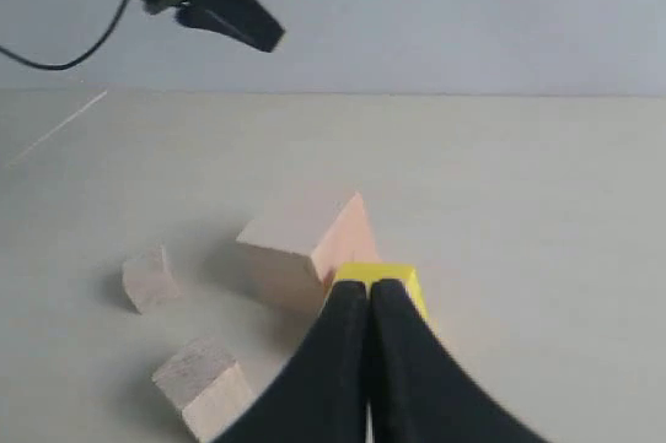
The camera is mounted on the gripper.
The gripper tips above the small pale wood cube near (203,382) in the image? Yes.
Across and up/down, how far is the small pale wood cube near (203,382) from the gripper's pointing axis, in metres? The gripper should go 0.111 m to the left and 0.229 m down.
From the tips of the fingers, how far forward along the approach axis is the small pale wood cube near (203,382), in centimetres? Roughly 25.1 cm ahead of the tips.
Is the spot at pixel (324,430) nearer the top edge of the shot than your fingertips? No.
